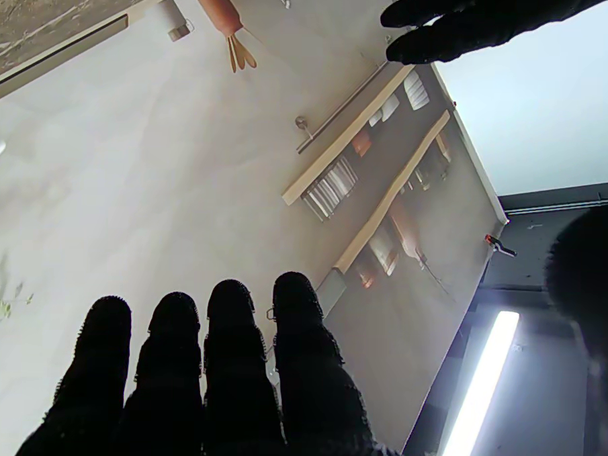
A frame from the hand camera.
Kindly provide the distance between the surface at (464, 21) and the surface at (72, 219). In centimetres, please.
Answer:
56 cm.
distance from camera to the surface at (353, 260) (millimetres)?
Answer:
857 mm.
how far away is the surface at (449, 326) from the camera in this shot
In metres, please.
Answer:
1.08 m.
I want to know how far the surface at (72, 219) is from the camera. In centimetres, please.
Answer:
54 cm.
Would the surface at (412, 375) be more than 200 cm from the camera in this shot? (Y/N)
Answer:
N.
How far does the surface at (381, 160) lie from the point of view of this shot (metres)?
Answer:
0.96 m.
